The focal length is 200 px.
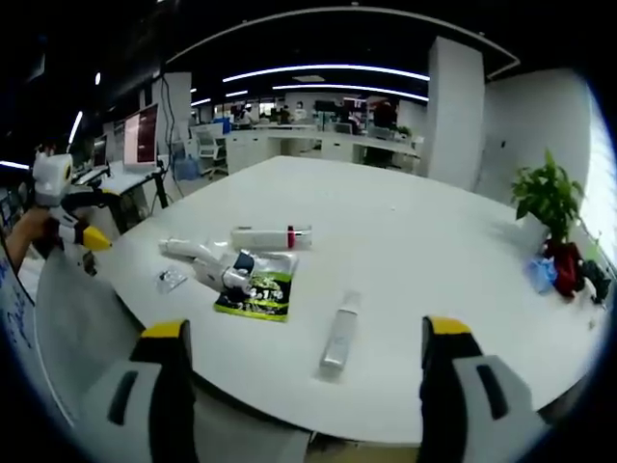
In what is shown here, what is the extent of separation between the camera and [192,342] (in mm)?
215

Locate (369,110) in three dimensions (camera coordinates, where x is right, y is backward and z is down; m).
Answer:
(1.467, -3.970, -2.804)

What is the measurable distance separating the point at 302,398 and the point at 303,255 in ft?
0.872

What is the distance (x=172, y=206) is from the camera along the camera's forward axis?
0.583 m

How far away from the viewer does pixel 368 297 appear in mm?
302

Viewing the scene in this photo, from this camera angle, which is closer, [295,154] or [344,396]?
[344,396]

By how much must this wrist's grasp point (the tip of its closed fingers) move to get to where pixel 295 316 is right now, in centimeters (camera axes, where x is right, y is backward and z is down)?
(-2.7, -14.4, 6.8)

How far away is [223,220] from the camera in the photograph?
0.508m

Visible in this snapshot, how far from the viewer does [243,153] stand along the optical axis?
2.821 m

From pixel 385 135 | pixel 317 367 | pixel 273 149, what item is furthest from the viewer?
pixel 385 135

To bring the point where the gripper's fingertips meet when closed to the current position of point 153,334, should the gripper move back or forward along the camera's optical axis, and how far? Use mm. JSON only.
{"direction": "back", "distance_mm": 59}

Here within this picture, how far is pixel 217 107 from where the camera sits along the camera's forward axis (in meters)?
4.546

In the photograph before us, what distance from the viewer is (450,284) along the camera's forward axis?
1.029 feet

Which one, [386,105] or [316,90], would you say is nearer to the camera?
[386,105]

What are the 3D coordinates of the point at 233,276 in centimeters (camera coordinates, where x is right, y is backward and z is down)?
(-11.4, -29.8, 7.1)

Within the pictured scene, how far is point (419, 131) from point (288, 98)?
3.725m

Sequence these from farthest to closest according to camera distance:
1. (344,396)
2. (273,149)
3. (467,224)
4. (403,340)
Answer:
1. (273,149)
2. (467,224)
3. (403,340)
4. (344,396)

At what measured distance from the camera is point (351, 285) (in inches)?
12.88

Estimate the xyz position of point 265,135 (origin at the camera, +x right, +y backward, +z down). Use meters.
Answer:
(-0.585, -2.624, -1.354)

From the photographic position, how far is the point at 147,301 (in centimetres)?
25.8

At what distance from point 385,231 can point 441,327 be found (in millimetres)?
415

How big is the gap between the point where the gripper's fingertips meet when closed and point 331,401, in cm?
13.9

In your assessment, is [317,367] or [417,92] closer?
[317,367]

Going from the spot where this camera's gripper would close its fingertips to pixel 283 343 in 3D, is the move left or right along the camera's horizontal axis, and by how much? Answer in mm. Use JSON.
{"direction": "left", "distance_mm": 41}

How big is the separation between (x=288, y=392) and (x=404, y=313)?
0.202 meters

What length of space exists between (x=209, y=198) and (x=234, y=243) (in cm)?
33.6

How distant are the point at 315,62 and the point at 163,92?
3618mm
